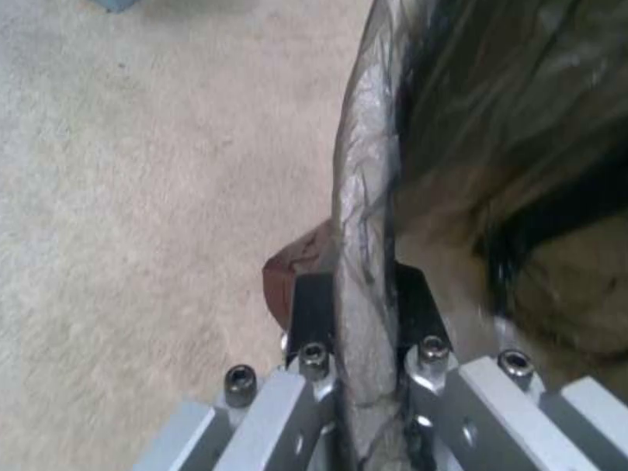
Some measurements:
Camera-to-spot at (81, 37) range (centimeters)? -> 27.0cm
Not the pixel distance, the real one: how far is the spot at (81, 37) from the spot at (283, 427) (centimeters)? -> 27.9cm
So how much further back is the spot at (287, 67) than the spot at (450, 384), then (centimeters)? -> 25.0cm
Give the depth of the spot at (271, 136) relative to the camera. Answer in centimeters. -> 31.2cm
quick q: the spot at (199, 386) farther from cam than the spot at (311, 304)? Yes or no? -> yes
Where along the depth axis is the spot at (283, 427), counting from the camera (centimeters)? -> 8.3cm
